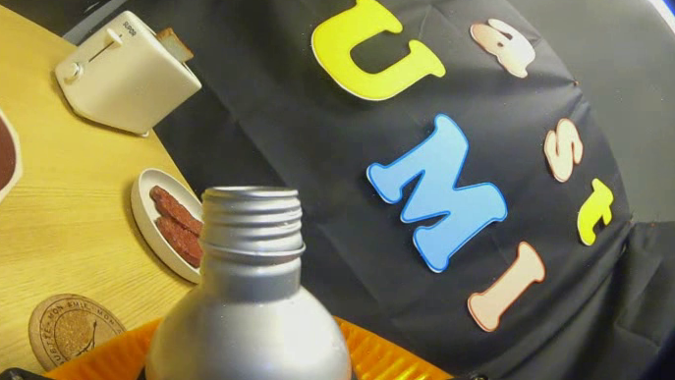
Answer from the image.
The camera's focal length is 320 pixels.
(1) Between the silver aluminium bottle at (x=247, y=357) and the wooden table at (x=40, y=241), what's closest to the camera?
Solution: The silver aluminium bottle
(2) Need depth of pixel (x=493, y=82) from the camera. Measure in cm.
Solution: Approx. 81.0 cm
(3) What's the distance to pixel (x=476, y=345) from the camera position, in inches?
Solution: Approx. 30.0 in
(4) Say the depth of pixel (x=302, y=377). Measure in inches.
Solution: Approx. 2.9 in
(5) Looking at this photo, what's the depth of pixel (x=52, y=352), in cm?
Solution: Approx. 10.1 cm
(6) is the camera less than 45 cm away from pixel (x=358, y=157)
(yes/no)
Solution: No
